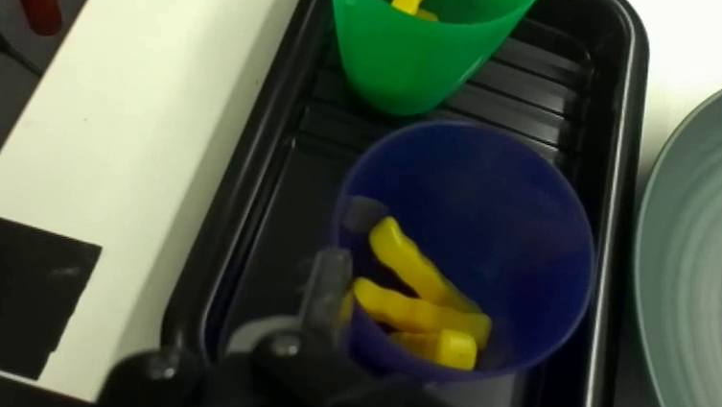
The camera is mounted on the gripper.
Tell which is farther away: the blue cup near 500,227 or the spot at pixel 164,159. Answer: the spot at pixel 164,159
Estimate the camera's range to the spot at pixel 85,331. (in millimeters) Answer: 251 mm
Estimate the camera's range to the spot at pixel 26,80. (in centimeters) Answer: 31.4 cm
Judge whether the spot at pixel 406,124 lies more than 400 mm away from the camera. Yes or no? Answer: no
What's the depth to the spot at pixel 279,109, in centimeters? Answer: 26.6 cm
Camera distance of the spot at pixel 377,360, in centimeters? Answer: 20.9 cm
